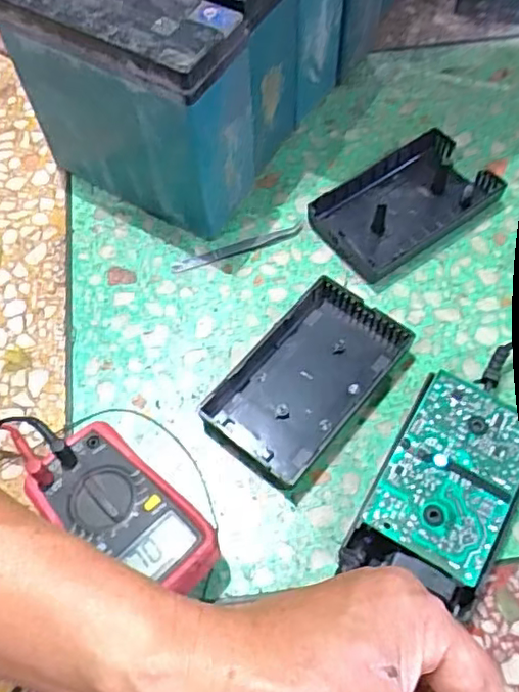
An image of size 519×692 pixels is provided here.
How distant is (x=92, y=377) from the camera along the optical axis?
0.49 meters

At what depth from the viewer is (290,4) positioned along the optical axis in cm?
51.0

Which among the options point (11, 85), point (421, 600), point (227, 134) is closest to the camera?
point (421, 600)

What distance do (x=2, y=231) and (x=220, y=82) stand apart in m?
0.24

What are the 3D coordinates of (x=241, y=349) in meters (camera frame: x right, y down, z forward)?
(-0.014, 0.003, 0.504)

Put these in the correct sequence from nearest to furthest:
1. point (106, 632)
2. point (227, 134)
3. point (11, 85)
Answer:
point (106, 632), point (227, 134), point (11, 85)

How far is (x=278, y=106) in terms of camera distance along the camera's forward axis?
564 millimetres

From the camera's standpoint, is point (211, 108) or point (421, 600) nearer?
point (421, 600)

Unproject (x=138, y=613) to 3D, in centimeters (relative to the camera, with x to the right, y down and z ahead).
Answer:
(-3.6, 8.0, 19.0)

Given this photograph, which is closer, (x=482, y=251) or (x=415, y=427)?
(x=415, y=427)

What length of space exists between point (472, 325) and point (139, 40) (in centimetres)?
32.1

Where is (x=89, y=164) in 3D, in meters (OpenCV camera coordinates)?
(-0.152, -0.162, 0.577)

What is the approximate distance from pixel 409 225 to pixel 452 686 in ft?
1.42

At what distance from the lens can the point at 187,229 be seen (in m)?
0.57

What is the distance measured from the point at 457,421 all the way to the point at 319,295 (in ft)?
0.49

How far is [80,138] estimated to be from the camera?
563 mm

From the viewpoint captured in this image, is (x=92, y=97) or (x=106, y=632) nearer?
(x=106, y=632)

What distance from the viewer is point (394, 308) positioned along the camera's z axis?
519mm

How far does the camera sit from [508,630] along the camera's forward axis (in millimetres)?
401

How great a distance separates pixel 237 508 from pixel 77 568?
0.26 meters

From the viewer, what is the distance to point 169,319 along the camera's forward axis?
0.52 meters

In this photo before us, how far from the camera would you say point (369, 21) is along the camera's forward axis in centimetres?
63.5

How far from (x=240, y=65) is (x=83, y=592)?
399mm
